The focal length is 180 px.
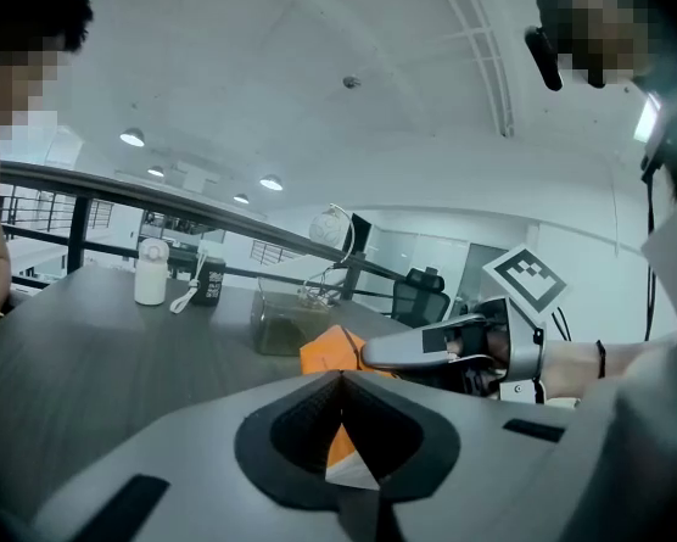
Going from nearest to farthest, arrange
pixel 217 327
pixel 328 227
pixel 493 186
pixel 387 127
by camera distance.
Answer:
1. pixel 217 327
2. pixel 328 227
3. pixel 493 186
4. pixel 387 127

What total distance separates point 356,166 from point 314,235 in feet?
9.064

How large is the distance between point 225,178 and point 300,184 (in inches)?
79.42

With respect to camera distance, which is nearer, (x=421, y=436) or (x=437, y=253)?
(x=421, y=436)

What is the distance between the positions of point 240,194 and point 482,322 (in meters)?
5.532

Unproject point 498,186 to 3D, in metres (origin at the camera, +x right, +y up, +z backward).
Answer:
(1.683, 0.915, -1.511)

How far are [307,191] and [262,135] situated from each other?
134.0 centimetres

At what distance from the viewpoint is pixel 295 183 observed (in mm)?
3925

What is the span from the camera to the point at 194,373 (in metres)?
0.178

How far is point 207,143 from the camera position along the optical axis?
2.773 meters

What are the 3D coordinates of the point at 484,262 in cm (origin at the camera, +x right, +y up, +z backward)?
(239.7, 17.0, -258.8)

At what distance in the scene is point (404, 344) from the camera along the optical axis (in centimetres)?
13.1

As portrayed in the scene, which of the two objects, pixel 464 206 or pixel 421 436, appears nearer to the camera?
pixel 421 436

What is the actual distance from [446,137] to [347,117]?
53.48 inches

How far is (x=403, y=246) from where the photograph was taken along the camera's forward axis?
3599mm

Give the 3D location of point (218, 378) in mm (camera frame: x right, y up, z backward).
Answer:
(-155, -136, -190)

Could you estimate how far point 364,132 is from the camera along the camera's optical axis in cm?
242.0

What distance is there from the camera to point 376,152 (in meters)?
2.588

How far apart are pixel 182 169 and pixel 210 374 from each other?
200.55 inches

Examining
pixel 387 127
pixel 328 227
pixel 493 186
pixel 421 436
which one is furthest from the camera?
pixel 387 127

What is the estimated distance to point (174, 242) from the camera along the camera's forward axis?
4.271m

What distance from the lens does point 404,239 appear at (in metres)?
3.599
